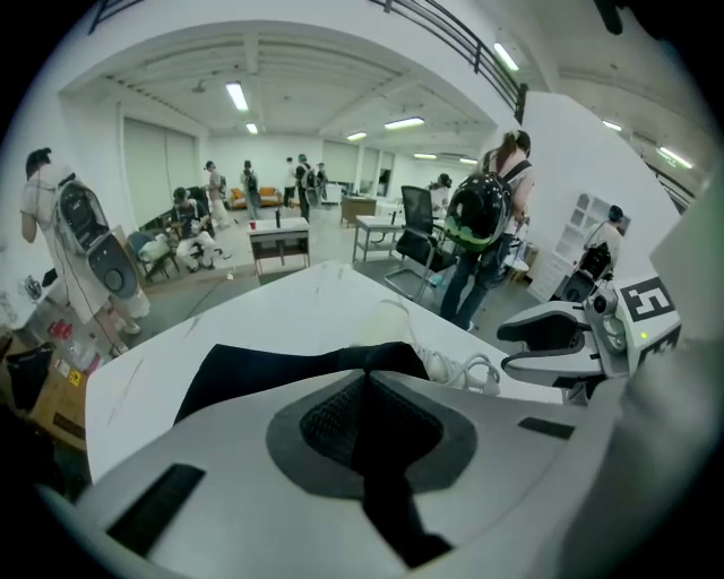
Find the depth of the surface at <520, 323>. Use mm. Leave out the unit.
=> 156
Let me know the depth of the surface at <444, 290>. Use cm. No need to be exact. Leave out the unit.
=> 195
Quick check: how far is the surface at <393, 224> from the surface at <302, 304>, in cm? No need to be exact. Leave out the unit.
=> 195
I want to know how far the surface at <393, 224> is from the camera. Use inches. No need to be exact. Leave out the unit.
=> 81
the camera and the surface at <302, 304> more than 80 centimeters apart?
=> No
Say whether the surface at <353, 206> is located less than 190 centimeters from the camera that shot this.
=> No
